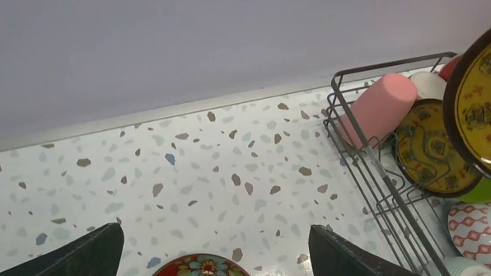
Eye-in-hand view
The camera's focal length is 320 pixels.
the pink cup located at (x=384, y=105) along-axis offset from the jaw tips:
11.0 inches
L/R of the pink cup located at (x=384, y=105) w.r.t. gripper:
Right
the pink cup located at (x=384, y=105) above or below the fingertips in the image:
Above
